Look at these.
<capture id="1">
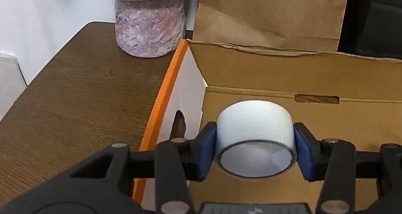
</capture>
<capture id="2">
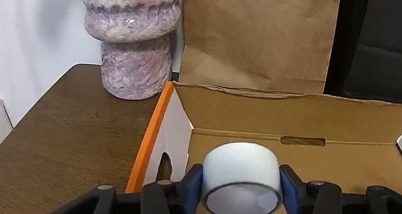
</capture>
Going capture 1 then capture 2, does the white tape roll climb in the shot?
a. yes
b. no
b
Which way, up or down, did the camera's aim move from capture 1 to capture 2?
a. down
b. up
b
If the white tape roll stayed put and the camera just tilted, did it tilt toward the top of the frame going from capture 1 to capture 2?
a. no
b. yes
b
